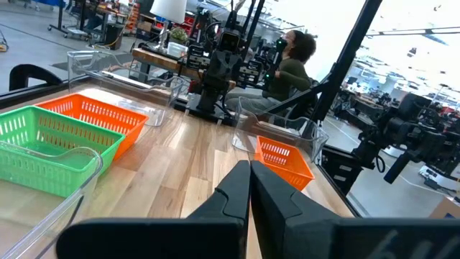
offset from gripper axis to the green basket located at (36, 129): 0.307 m to the left; 0.061 m down
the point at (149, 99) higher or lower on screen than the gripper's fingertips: higher
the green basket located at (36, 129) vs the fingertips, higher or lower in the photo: higher
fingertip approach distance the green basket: 0.231 m
